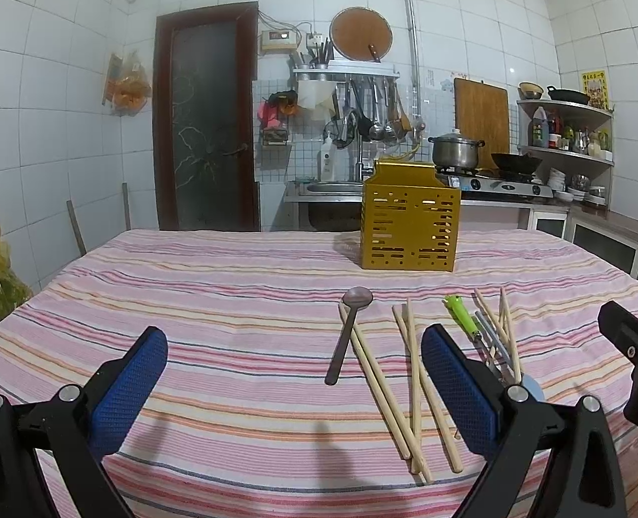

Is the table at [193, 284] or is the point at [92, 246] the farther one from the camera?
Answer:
The point at [92, 246]
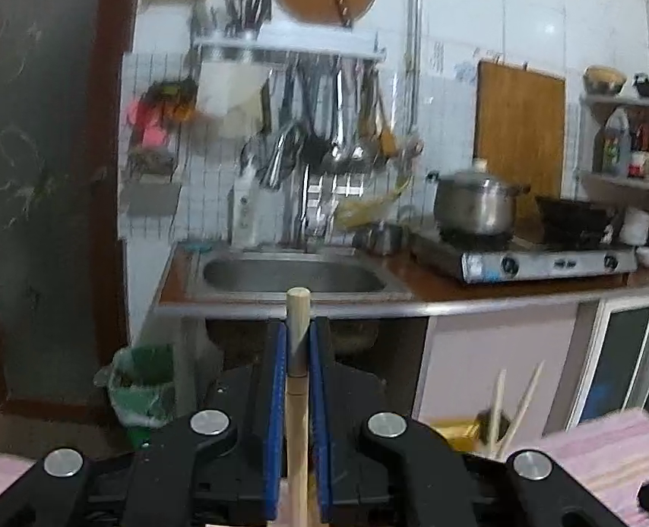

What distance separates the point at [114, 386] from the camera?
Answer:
1.211 meters
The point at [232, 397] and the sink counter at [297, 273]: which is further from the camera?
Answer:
The sink counter at [297, 273]
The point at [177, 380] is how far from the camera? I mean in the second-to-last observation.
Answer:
0.219 meters
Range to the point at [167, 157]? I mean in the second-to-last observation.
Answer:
1.623 meters
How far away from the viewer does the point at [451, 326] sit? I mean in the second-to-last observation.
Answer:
0.309 meters
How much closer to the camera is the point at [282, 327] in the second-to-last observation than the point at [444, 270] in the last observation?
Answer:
0.935 meters
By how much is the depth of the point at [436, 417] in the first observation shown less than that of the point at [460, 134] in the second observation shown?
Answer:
1.390 meters
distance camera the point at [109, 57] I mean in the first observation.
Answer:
1.218 meters
